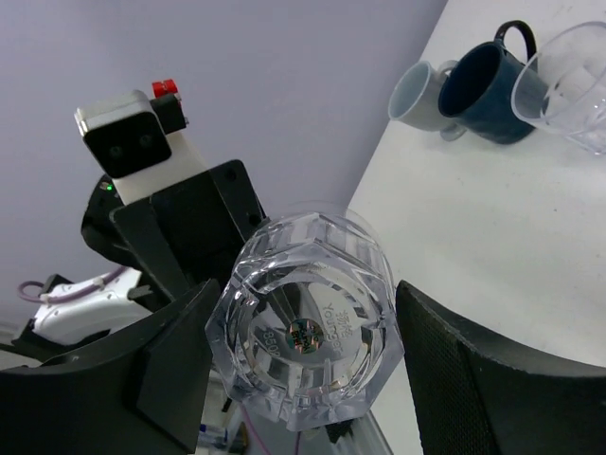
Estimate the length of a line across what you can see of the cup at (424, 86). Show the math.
True size ≈ 8.8 cm
Opposite edges: (424, 61), (426, 130)
Apparent size = √((426 - 424)² + (130 - 61)²) = 69 px
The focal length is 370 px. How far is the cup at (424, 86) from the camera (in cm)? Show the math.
Distance = focal length × true size / apparent size = 370 × 8.8 / 69 = 47.2 cm
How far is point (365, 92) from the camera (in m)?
0.748
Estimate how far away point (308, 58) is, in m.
0.700
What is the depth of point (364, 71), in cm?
73.4
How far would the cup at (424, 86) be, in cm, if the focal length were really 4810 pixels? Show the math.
Distance = focal length × true size / apparent size = 4810 × 8.8 / 69 = 613.4 cm
